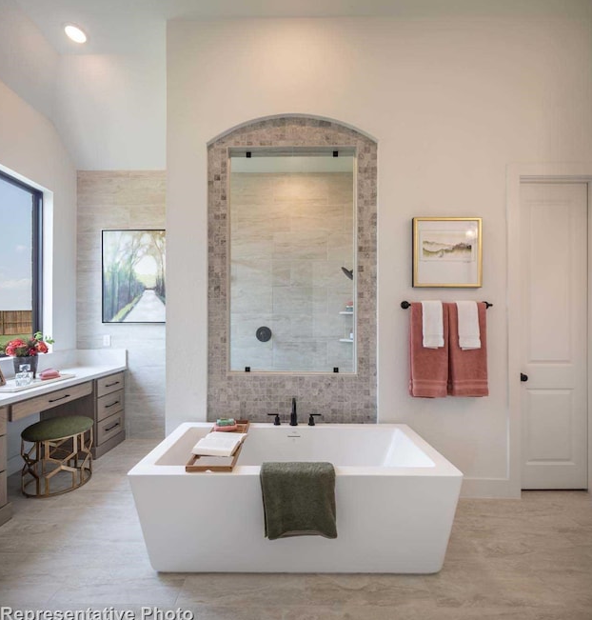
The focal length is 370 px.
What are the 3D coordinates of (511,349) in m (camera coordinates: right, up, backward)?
(1.46, -0.26, -2.52)

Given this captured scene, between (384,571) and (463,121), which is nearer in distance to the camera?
(384,571)

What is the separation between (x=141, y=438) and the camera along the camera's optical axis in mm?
3758

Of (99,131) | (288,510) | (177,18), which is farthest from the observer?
(99,131)

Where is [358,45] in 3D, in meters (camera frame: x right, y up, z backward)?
(0.42, 1.79, -2.49)

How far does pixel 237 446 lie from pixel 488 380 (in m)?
1.73

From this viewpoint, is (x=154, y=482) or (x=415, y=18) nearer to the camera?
(x=154, y=482)

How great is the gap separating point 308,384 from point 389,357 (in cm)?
58

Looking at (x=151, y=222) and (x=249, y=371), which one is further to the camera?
(x=151, y=222)

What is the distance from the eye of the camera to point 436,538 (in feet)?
5.68

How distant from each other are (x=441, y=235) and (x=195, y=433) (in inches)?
81.2

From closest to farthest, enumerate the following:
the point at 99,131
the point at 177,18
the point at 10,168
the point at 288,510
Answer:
1. the point at 288,510
2. the point at 177,18
3. the point at 10,168
4. the point at 99,131

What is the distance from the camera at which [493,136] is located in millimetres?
2523

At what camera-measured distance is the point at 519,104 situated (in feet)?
8.25

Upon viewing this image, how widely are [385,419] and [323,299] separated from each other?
93 centimetres

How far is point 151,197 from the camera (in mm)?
3773

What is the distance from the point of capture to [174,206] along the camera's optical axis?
251 cm

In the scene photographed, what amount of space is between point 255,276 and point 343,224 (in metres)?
0.73

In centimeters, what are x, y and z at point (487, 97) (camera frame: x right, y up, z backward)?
(130, 144, -251)

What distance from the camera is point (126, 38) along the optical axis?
8.81ft

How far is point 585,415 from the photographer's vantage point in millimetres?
2660

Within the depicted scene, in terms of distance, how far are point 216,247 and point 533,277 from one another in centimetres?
226

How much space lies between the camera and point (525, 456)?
2.66 m
